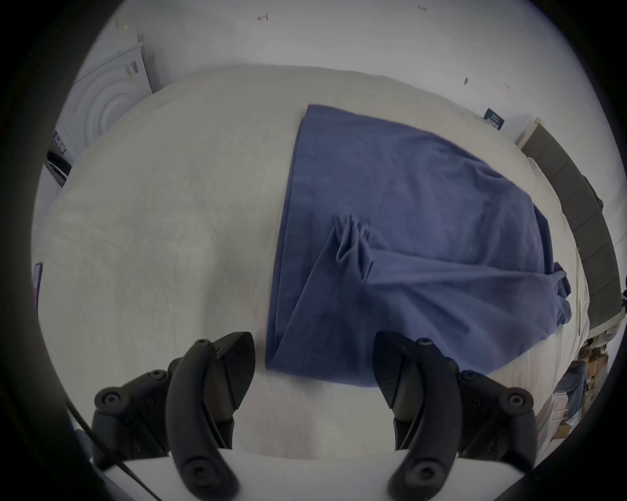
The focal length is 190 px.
What's the distance to point x=347, y=289 from the camera position?
A) 6.3 cm
B) 3.0 cm
C) 13.0 cm
D) 27.0 cm
Answer: C
What's the distance to point x=257, y=238 from the camera position?
A) 13.9 cm
B) 30.6 cm
C) 2.9 cm
D) 6.4 cm
Answer: A
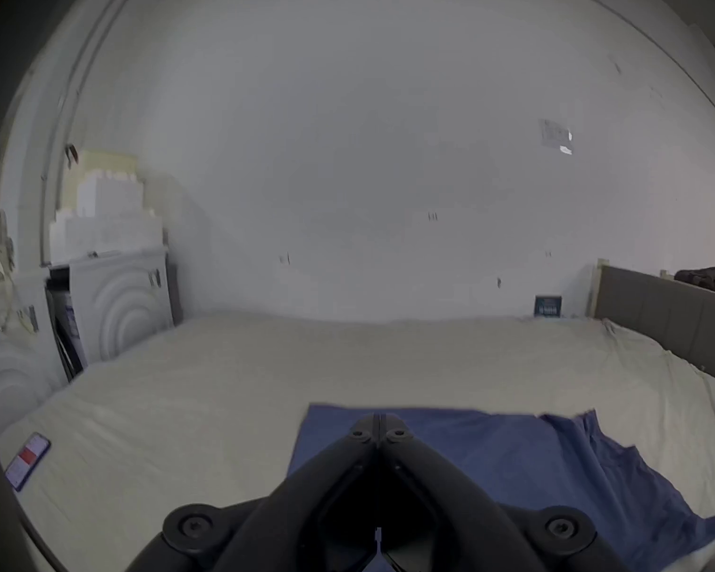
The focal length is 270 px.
What's the distance to point x=374, y=254 from the camera position?
A) 228.2 cm
B) 113.7 cm
Answer: B
What's the distance to point x=423, y=126 from the camera position?
A) 102.7 cm
B) 282.4 cm
C) 170.3 cm
D) 468.4 cm
Answer: A
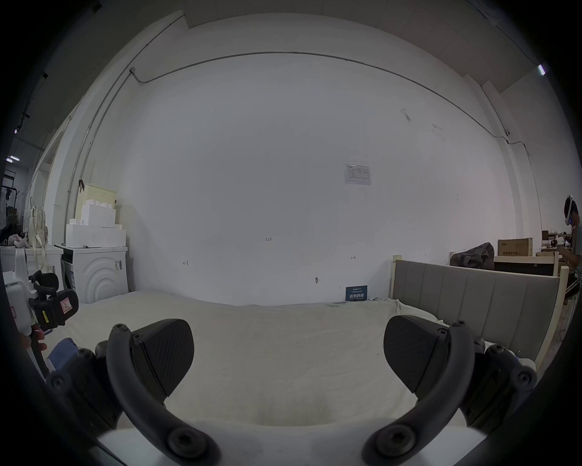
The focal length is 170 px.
What's the distance to point x=227, y=115 from the camera position?
A) 121.0 cm
B) 201.4 cm
C) 72.7 cm
D) 43.7 cm
Answer: A
What's the distance to point x=311, y=239 from the camera position?
A) 118.6 cm
B) 170.7 cm
C) 353.0 cm
D) 245.4 cm
Answer: A
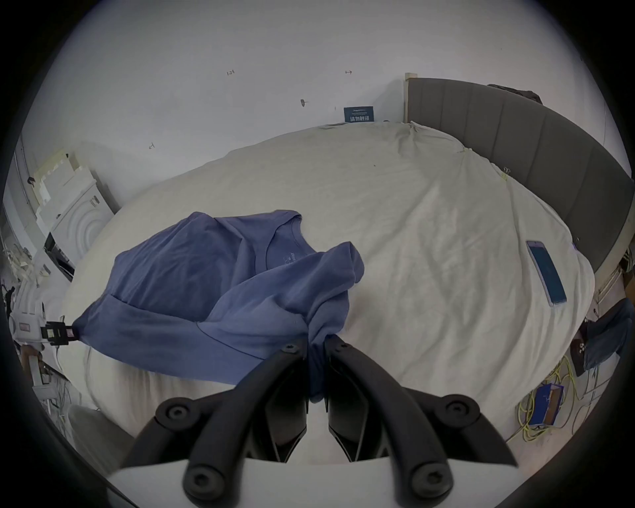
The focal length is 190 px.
What's the distance to point x=319, y=111 from the camera position?
A) 155.6 cm
B) 84.2 cm
Answer: B
What's the distance to point x=443, y=275 from the camera position?
A) 23.4 cm
B) 14.1 cm
C) 64.5 cm
D) 38.8 cm
Answer: A
